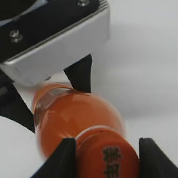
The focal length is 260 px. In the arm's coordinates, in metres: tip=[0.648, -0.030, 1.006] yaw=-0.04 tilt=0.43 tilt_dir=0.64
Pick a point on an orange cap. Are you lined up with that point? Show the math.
Orange cap: at (107, 170)
Spot straight below the gripper: (108, 159)
Offset right in the picture ≈ -0.004 m
Offset up in the picture ≈ 0.000 m
Picture right, in the arm's axes = (cos(yaw), sin(yaw)) = (cos(-0.04), sin(-0.04)) = (0.999, -0.040)
Picture up, in the arm's axes = (-sin(yaw), cos(yaw)) = (0.040, 0.999)
Move = offset right · picture right + offset up · picture up = -0.004 · (0.999, -0.040) + 0.000 · (0.040, 0.999) = (-0.004, 0.000) m
New position = tip + move = (0.648, -0.030) + (-0.004, 0.000) = (0.644, -0.030) m
Length of the move = √((-0.004)² + 0.000²) = 0.004 m
Lined up (within 0.02 m)? 0.004 < 0.02, so yes
